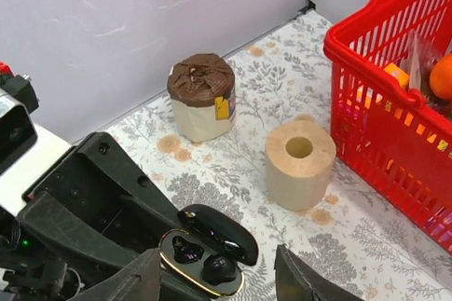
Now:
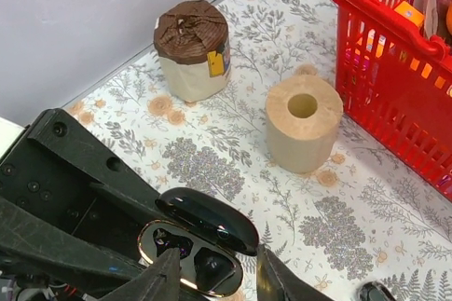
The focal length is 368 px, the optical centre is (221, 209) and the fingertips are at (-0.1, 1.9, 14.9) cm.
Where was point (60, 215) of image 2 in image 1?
[91, 219]
